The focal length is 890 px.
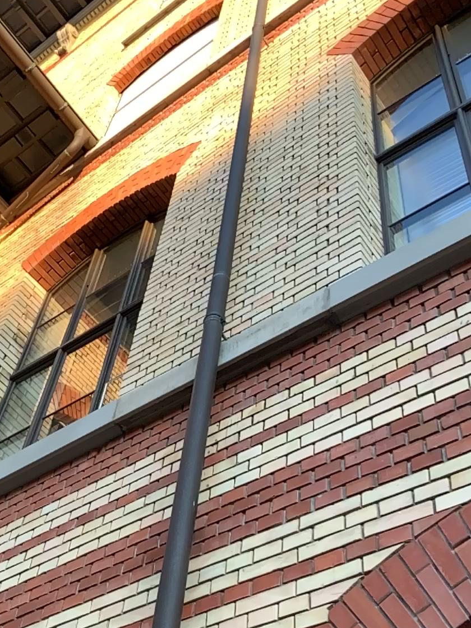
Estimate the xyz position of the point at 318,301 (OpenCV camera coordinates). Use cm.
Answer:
(38, -5, 411)

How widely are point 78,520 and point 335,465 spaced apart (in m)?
1.48

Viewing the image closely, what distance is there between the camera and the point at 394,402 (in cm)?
342

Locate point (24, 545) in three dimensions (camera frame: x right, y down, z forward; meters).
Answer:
(-1.06, 1.17, 4.39)

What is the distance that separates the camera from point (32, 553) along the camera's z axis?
4.26 metres

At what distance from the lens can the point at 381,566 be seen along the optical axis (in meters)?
2.85

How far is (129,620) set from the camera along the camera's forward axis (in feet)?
11.2

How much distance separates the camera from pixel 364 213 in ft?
15.9

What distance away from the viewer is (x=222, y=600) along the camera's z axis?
10.4 feet

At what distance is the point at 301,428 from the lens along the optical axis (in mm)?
3643

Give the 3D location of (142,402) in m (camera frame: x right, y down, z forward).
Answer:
(-0.48, 0.46, 4.60)

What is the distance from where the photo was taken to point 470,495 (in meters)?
2.85

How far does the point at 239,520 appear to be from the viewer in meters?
3.42
